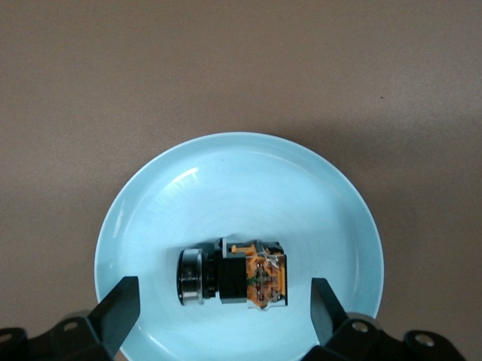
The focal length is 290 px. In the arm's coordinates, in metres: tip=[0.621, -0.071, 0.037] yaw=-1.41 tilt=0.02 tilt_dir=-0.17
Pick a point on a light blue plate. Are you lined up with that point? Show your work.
Light blue plate: pixel (242, 186)
Spot straight below the gripper: (226, 285)
Gap right in the picture ≈ 0.010 m
Gap up in the picture ≈ 0.058 m
Picture right, in the arm's axes = (cos(yaw), sin(yaw)) = (cos(-1.41), sin(-1.41)) = (0.160, -0.987)
Picture up, in the arm's axes = (-sin(yaw), cos(yaw)) = (0.987, 0.160)
Move = gap right × picture right + gap up × picture up = 0.010 × (0.160, -0.987) + 0.058 × (0.987, 0.160) = (0.059, -0.001) m
Target = tip + move = (0.621, -0.071) + (0.059, -0.001) = (0.680, -0.072) m
Distance to move = √(0.059² + (-0.001)²) = 0.059 m
Lined up (within 0.02 m)? 0.059 ≥ 0.02, so no
